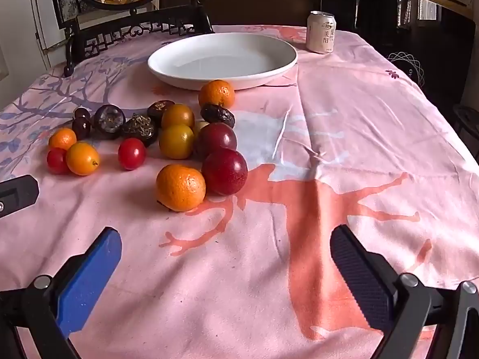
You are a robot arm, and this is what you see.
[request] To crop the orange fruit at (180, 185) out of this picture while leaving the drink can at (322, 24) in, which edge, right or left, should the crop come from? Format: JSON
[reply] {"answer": "left"}
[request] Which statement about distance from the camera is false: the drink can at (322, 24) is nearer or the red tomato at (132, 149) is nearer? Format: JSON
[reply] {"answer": "the drink can is nearer"}
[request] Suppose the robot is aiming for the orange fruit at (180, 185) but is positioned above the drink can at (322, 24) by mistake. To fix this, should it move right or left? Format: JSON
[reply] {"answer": "left"}
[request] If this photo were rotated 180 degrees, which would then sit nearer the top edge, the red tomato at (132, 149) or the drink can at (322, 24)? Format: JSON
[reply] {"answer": "the red tomato"}
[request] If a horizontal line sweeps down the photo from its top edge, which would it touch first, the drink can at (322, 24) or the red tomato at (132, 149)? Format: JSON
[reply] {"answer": "the drink can"}
